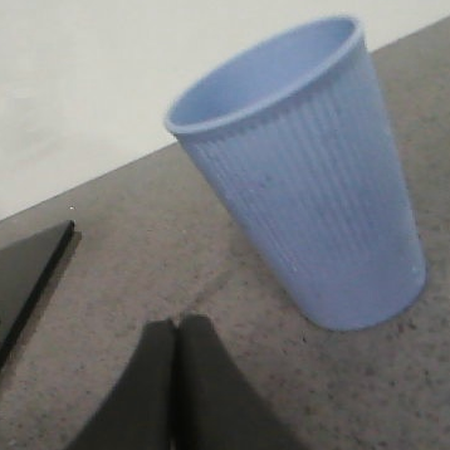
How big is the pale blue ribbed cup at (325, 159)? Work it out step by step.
Real size ≈ 12.4 cm
Edges: (245, 51), (420, 288)
Size in the image = √((420 − 245)² + (288 − 51)²) = 295 px
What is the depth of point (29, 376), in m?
0.350
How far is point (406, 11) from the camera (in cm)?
51.6
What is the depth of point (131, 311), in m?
0.357
